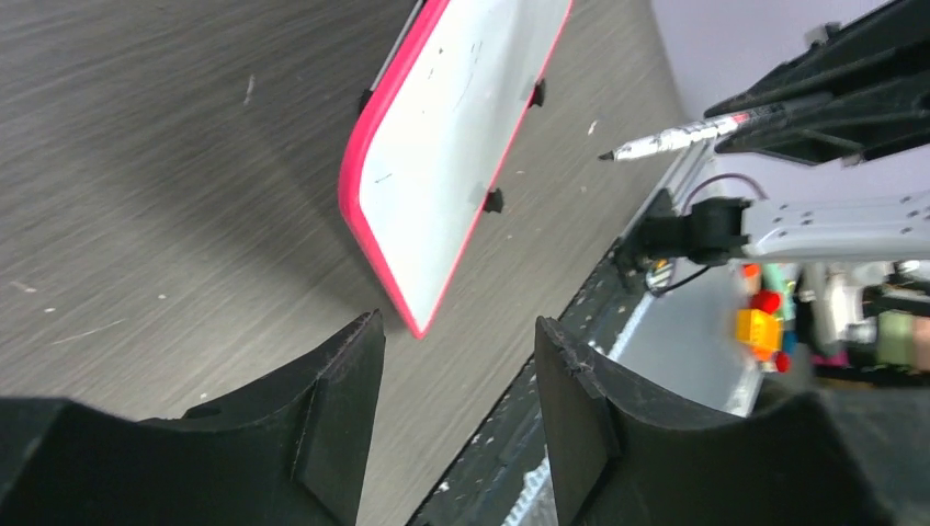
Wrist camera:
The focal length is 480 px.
The gap from the gripper tips to the board located at (456,88) is around 126 millimeters.
To center on the marker located at (672,139), the arm must translate right.
The forward distance from the fingertips along the tool axis to the marker located at (672,139) is 102 millimeters.
